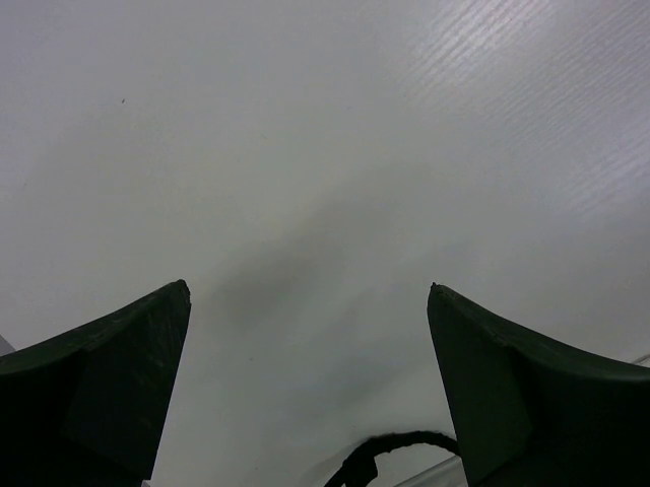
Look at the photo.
From the camera's viewpoint, the farther of the point at (x=138, y=291) and the point at (x=514, y=77) is the point at (x=138, y=291).
From the camera's viewpoint, the farther of the point at (x=135, y=441) and the point at (x=175, y=395) is the point at (x=175, y=395).
From the camera's viewpoint, the farther of the point at (x=126, y=336) and the point at (x=430, y=36) is the point at (x=430, y=36).
